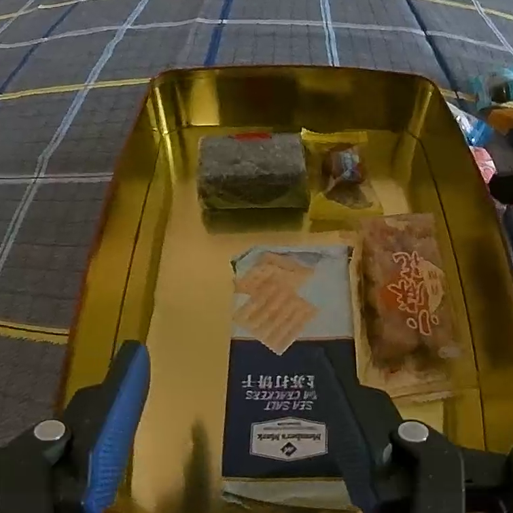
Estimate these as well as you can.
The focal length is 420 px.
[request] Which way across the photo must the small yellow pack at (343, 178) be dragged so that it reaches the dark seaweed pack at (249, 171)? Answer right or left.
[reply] left
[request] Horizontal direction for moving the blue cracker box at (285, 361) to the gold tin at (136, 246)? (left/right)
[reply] left
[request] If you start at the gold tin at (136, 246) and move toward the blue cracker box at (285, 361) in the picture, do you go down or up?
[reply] down
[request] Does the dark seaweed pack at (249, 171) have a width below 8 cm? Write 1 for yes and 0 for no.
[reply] 1
